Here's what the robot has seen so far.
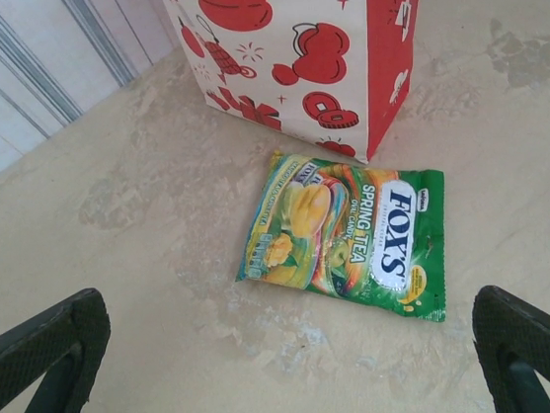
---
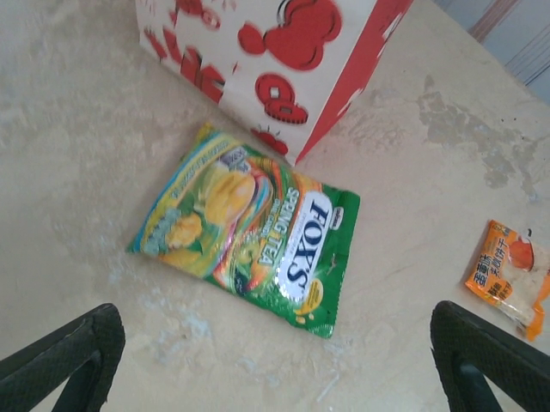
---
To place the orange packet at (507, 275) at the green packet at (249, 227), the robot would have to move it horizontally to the left in the image.
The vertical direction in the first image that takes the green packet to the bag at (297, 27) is up.
